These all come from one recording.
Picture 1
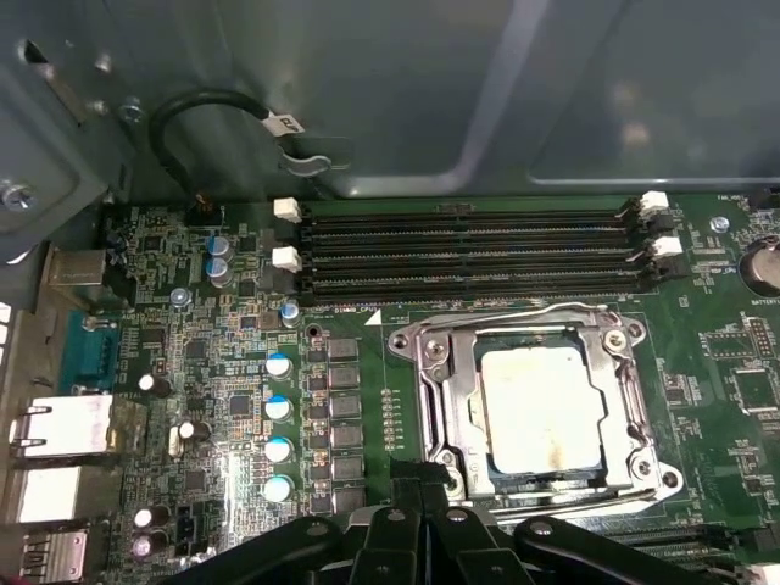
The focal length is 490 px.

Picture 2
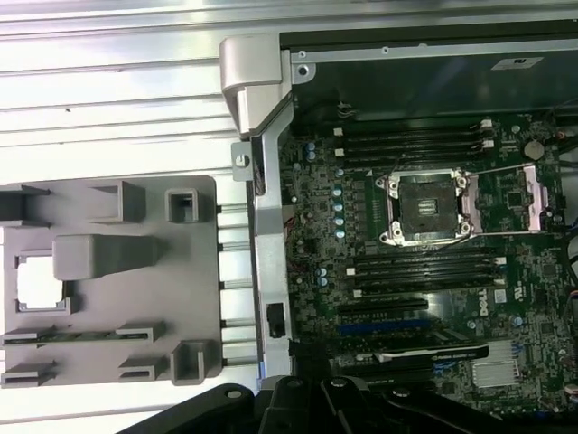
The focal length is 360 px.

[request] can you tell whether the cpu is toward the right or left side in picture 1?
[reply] right
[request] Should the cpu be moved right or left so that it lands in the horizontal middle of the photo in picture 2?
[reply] right
